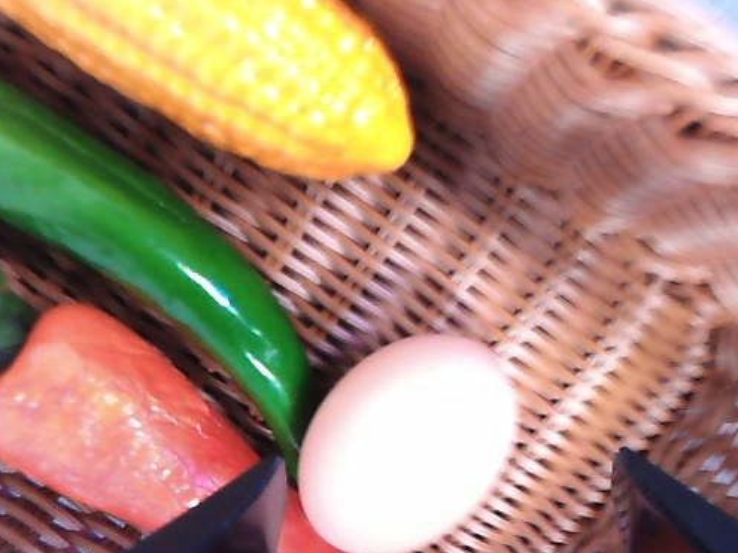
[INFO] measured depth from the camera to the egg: 0.149 m
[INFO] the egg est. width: 0.058 m
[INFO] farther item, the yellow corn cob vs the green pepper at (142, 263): The green pepper
